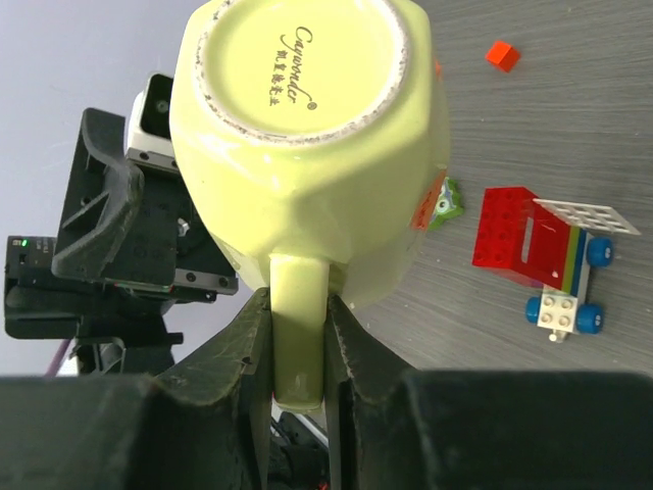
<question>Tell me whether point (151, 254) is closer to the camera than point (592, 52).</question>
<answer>Yes</answer>
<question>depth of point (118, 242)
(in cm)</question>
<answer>19.4</answer>
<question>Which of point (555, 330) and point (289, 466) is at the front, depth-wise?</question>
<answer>point (555, 330)</answer>
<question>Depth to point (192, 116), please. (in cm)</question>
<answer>10.4</answer>
